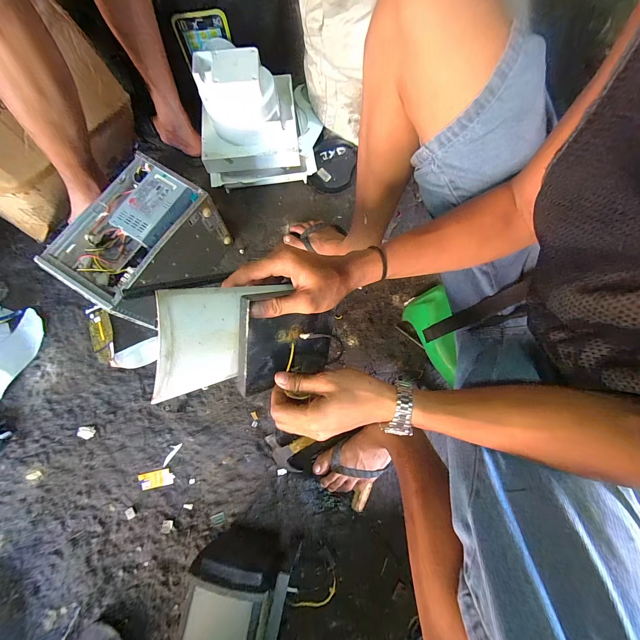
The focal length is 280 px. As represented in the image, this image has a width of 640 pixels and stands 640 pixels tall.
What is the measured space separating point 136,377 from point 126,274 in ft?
0.88

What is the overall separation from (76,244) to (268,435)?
21.02 inches

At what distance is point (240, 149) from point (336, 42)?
0.29 meters

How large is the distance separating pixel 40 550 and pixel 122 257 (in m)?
0.62

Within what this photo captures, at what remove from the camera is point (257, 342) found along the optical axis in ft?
1.09

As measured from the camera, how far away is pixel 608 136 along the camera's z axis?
0.695ft

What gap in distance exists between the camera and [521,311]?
13.92 inches

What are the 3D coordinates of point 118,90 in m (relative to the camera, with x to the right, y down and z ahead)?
(-0.422, -0.482, 0.597)

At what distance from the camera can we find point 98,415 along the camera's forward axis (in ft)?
2.10

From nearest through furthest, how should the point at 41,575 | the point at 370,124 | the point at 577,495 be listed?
the point at 577,495, the point at 370,124, the point at 41,575

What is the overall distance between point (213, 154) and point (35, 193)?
37.5cm

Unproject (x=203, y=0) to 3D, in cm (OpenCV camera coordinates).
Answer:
(-24.0, -65.8, 58.7)

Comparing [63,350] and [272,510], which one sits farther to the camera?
[63,350]

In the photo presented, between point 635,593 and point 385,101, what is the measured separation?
0.54 meters

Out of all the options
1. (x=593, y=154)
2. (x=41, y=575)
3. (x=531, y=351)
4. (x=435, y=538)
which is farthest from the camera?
(x=41, y=575)

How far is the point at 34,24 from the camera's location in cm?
38.5

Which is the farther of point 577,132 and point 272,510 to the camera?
point 272,510

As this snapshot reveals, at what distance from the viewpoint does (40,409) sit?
64.2 cm

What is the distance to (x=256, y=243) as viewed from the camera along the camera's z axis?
2.424ft

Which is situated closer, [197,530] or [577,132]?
[577,132]

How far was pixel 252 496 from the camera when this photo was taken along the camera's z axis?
607 mm

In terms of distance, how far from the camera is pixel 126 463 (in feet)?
2.04

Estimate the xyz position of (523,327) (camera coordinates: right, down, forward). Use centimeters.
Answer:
(25.4, 1.0, 35.5)
